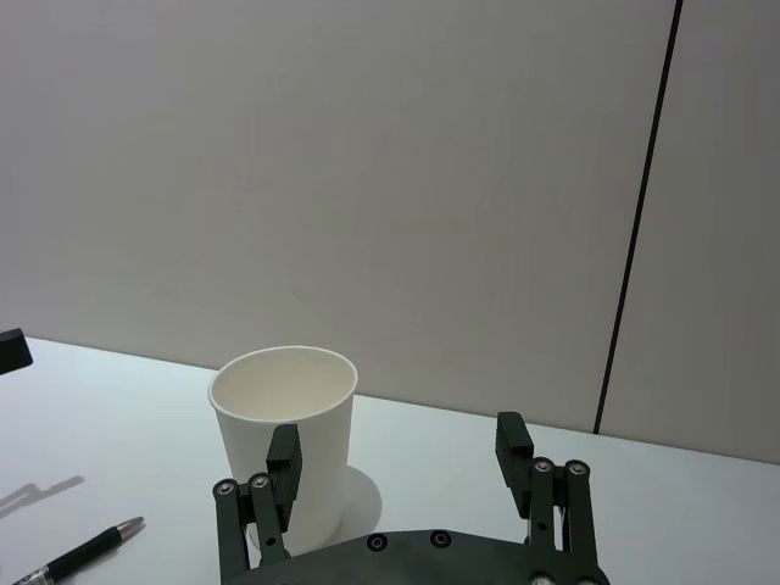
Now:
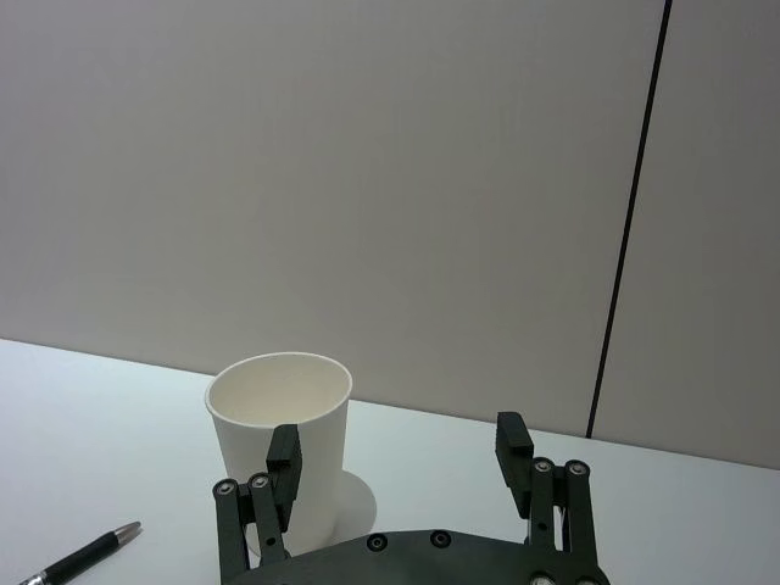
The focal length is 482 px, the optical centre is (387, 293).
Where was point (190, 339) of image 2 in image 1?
[194, 333]
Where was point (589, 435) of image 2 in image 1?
[596, 431]
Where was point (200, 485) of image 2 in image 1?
[203, 481]
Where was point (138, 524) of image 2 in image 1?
[141, 519]
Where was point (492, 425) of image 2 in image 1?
[494, 423]
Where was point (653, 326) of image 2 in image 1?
[662, 322]
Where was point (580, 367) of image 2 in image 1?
[587, 363]
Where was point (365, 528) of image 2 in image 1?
[368, 525]
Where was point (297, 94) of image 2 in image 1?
[301, 85]
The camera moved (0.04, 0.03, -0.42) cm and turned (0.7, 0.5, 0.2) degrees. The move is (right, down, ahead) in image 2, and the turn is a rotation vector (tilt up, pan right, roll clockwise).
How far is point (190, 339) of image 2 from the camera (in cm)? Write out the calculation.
Match in image 1: (194, 333)
Lens distortion: small
Without the rotation = (194, 333) rotated by (-0.7, -0.5, -0.2) degrees = (189, 340)
Parallax in x = 189 - 190 = -1 px, too small to triangulate
Depth ≈ 51.0 cm
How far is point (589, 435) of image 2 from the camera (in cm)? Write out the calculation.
Match in image 1: (596, 431)
Lens distortion: small
Without the rotation = (596, 431) rotated by (-0.7, -0.5, -0.2) degrees = (592, 436)
Parallax in x = 592 - 589 = 3 px, too small to triangulate
Depth ≈ 41.7 cm
